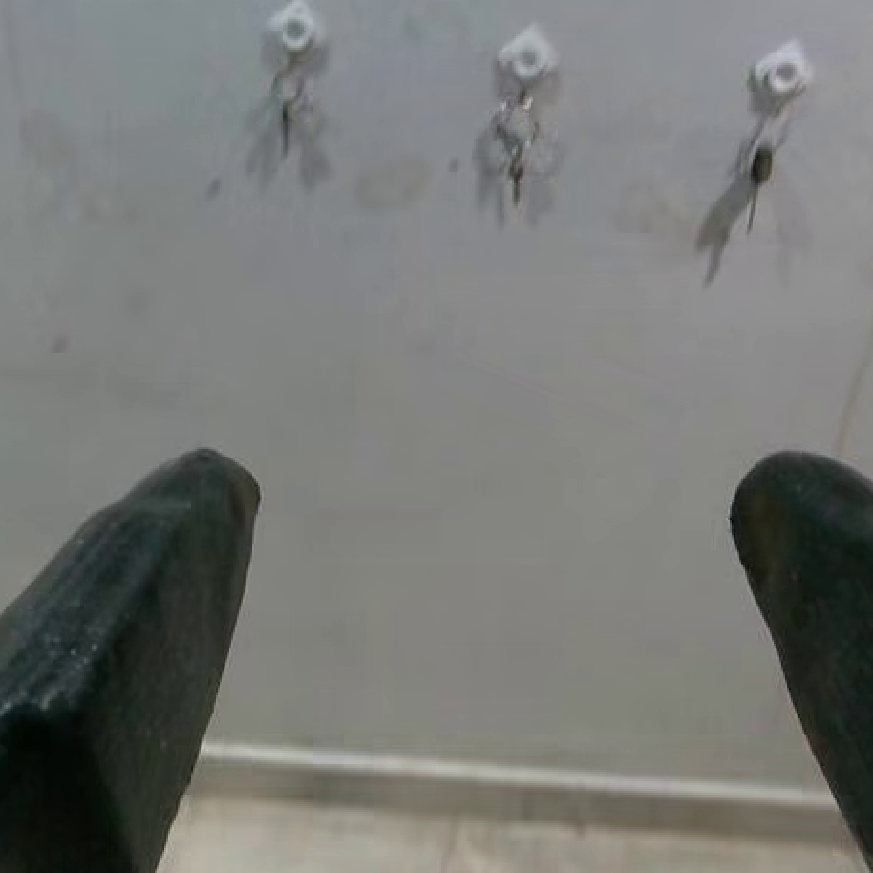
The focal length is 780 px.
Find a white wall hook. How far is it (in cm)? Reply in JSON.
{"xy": [532, 58], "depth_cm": 71.3}
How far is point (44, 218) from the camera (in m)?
0.815
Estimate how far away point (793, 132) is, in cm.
73.4
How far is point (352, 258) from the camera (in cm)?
80.8
